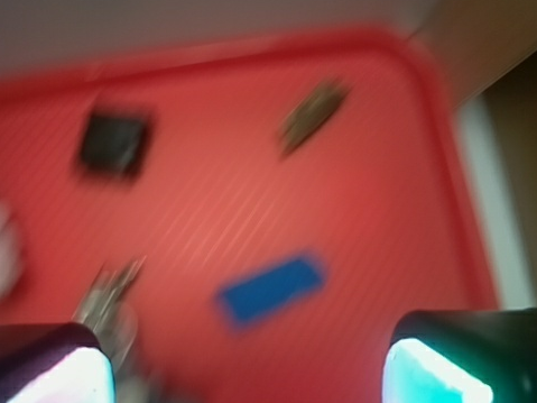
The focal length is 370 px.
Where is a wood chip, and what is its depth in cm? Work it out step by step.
Pixel: (312, 113)
Edges: (298, 104), (320, 127)
Span in the image = √((320 − 298)² + (127 − 104)²) = 32 px
Physical span ≈ 2.3 cm
Depth = focal length × physical span / span in the image = 370 × 2.3 / 32 = 26.6 cm
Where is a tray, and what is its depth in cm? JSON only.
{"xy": [368, 220], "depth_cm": 26.6}
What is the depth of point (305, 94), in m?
0.28
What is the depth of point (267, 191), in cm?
26.5
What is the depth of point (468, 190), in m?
0.25
